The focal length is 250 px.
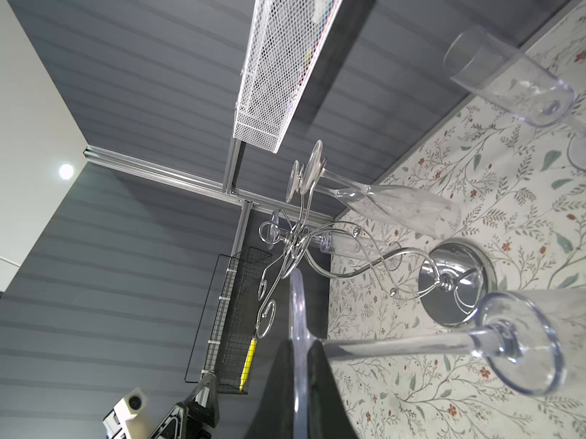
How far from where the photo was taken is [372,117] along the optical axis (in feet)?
2.045

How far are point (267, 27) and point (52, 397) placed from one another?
0.943 m

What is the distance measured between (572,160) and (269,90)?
18.89 inches

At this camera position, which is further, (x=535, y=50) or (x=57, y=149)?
(x=57, y=149)

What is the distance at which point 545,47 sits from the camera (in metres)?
0.382

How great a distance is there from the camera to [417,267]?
541 mm

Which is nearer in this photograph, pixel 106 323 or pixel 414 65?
pixel 414 65

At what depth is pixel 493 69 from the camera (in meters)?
0.222

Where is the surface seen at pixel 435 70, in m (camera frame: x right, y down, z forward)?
(0.303, -0.296, 0.502)

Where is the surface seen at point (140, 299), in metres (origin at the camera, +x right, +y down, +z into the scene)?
(-0.468, 0.229, 0.782)

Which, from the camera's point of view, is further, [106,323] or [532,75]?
[106,323]

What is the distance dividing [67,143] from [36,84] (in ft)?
0.611

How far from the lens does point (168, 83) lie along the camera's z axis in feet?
2.026

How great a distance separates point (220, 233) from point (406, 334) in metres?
0.688

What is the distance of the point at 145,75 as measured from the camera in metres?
0.610

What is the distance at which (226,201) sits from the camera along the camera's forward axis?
99.7 cm

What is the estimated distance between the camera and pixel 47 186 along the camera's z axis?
750 mm

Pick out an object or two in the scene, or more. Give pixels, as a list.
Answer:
- chrome wine glass rack (454,282)
